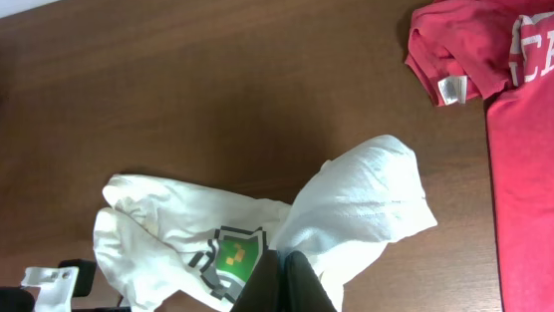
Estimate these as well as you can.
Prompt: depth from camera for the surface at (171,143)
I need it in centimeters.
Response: 50.3 centimeters

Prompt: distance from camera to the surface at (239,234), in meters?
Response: 0.449 meters

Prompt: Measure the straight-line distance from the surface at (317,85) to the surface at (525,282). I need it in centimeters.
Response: 36.5 centimeters

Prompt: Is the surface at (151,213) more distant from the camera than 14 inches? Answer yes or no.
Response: yes

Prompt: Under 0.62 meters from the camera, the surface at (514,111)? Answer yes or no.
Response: yes

